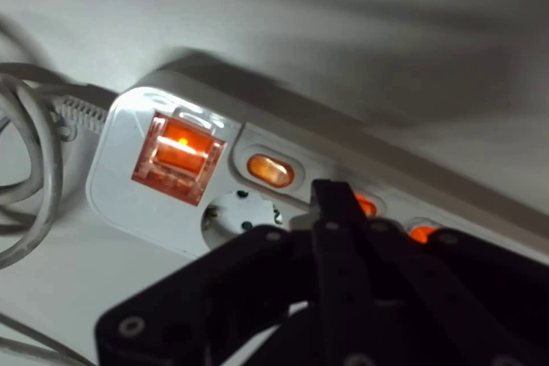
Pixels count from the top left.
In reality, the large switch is 33 mm wide.
